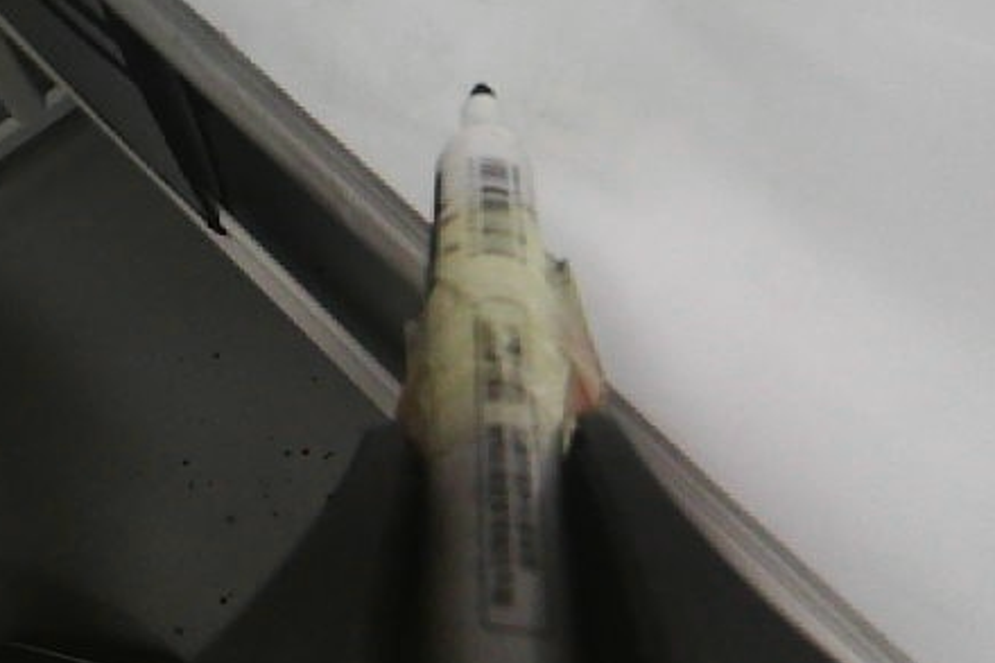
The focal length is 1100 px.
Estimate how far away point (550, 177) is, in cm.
28.9
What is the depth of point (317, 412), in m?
1.163
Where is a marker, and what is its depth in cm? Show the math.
Position in the image: (503, 372)
Edges: (404, 423), (569, 435)
Span in pixels = sqrt((569 - 404)^2 + (435 - 423)^2) = 165 px
Actual span ≈ 1.7 cm
Distance = focal length * actual span / span in pixels = 1100 * 1.7 / 165 = 11.3 cm
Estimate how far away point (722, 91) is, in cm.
25.5
